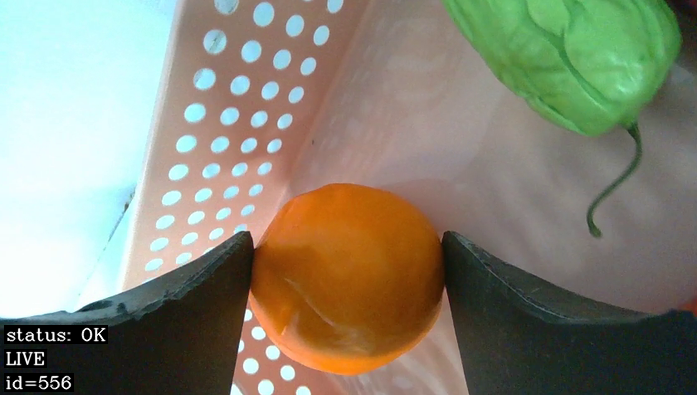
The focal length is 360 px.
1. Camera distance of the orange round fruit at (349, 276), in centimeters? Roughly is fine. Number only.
11
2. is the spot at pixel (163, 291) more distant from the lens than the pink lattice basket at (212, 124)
No
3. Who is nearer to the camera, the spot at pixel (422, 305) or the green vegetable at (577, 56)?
green vegetable at (577, 56)
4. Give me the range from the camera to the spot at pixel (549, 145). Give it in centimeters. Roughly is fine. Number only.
13
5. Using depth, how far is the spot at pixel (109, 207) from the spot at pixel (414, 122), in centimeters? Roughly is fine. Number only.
37
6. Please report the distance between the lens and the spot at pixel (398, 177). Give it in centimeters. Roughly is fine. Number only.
17
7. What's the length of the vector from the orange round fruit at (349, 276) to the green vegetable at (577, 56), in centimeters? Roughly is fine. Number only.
9
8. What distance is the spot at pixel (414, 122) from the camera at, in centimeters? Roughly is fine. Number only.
16
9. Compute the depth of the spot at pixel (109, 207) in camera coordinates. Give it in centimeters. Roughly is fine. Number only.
39
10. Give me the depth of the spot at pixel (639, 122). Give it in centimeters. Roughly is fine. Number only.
11
